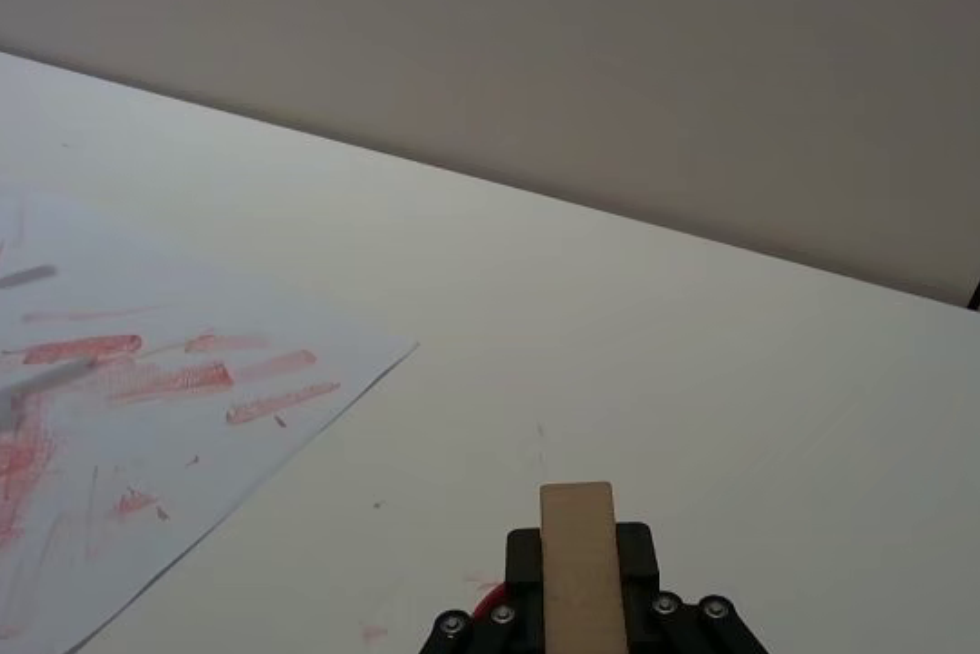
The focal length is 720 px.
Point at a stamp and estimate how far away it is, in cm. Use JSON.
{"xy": [584, 586], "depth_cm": 15.2}
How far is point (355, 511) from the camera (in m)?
0.234
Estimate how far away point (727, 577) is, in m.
0.225
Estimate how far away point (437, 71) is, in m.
0.399
